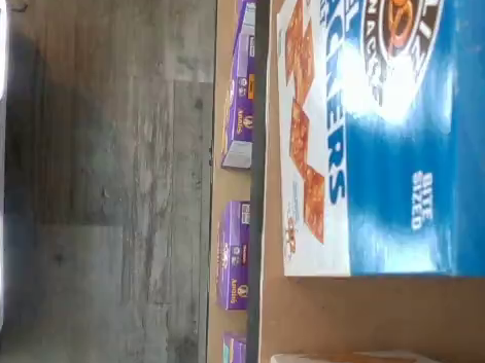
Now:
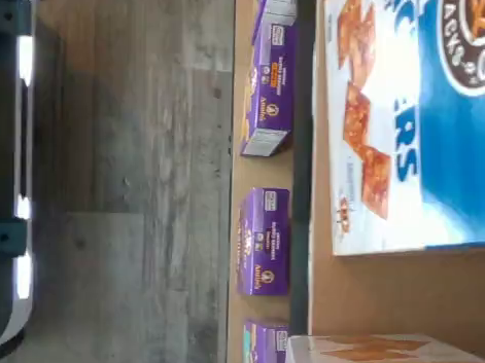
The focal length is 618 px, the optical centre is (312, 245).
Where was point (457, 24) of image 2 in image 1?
[376, 41]
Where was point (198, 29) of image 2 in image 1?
[179, 40]
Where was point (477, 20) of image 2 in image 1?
[392, 37]
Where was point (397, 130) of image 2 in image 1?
[329, 150]
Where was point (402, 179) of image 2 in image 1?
[333, 201]
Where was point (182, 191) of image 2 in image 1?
[163, 203]
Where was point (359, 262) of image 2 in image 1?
[312, 283]
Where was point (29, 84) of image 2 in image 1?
[1, 97]
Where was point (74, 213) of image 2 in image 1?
[52, 226]
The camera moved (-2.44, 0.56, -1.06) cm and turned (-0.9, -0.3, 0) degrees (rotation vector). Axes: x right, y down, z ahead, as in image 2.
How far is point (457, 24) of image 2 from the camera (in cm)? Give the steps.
Same point in image 1: (376, 41)
Lens distortion: small
Corrected for the turn = (376, 41) rotated by (0.9, 0.3, 0) degrees = (380, 30)
Disparity in x = 380 - 457 = -77 px
Pixels from centre = 380 - 312 = 68 px
Depth = (focal length · move right - pixels from centre · move ahead) / disparity = (618 · (-2.44) - 68 · (-1.06)) / (-77) = (-1507.92 - (-72.08)) / (-77) = -1435.84 / (-77) = 18.6 cm
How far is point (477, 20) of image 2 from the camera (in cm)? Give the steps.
Same point in image 1: (392, 37)
Lens distortion: small
Corrected for the turn = (392, 37) rotated by (0.9, 0.3, 0) degrees = (396, 26)
Disparity in x = 396 - 477 = -81 px
Pixels from centre = 396 - 312 = 84 px
Depth = (focal length · move right - pixels from centre · move ahead) / disparity = (618 · (-2.44) - 84 · (-1.06)) / (-81) = (-1507.92 - (-89.04)) / (-81) = -1418.88 / (-81) = 17.5 cm
